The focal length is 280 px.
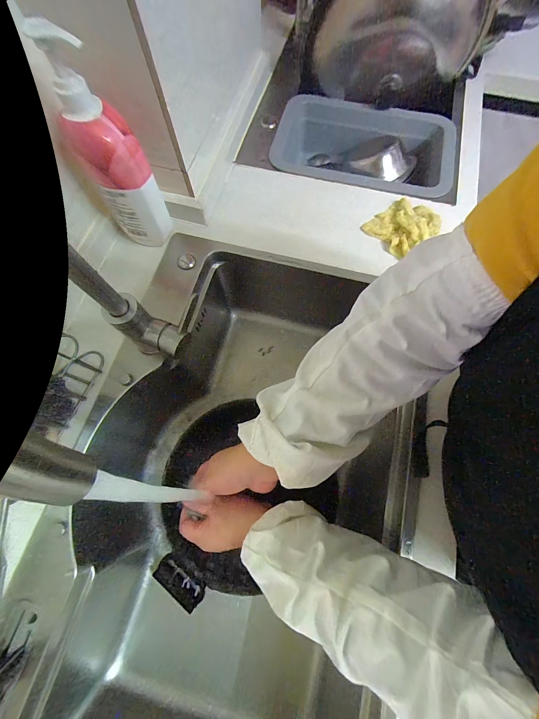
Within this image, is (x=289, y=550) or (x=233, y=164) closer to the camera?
(x=289, y=550)

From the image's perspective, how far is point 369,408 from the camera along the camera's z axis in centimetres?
25.2

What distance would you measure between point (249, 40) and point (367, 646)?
1.109m

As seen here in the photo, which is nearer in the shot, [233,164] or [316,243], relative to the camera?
[316,243]

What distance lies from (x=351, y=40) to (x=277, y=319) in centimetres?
56.2

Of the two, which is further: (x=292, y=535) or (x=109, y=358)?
(x=109, y=358)

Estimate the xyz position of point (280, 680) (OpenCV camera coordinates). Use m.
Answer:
(0.019, 0.580, 0.511)

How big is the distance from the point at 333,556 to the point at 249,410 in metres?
0.340

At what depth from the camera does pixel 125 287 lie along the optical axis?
521mm

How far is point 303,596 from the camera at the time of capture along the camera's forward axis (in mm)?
262

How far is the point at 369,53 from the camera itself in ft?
1.902

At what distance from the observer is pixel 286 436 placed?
0.895 ft

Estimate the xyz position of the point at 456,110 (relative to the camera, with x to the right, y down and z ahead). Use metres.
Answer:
(0.475, -0.634, 0.717)

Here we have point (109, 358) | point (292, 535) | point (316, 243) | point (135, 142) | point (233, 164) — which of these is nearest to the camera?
point (292, 535)

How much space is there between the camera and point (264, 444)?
280 mm

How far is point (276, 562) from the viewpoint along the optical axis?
283mm

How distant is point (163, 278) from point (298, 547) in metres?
0.488

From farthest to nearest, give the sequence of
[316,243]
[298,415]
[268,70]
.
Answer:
[268,70] > [316,243] > [298,415]

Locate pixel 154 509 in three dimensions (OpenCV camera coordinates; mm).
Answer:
(-222, 292, 547)

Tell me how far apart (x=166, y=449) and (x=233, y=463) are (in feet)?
1.086

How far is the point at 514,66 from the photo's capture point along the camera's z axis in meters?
0.673

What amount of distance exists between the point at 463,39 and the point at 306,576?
3.351 feet

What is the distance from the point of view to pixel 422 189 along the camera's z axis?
54.6 cm
